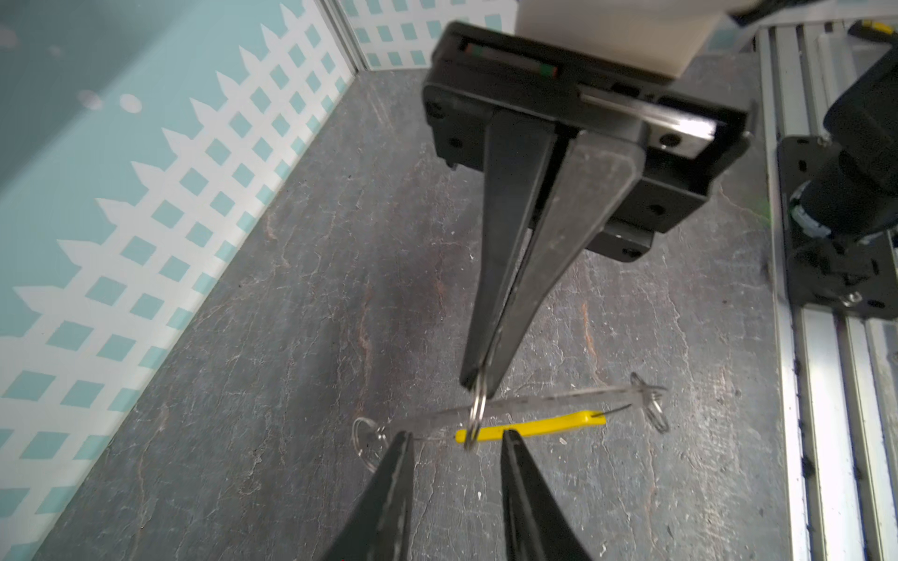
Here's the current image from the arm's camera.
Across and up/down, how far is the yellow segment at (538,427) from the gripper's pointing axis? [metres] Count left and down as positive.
(-0.079, 0.163)
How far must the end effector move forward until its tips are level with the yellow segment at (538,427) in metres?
0.136
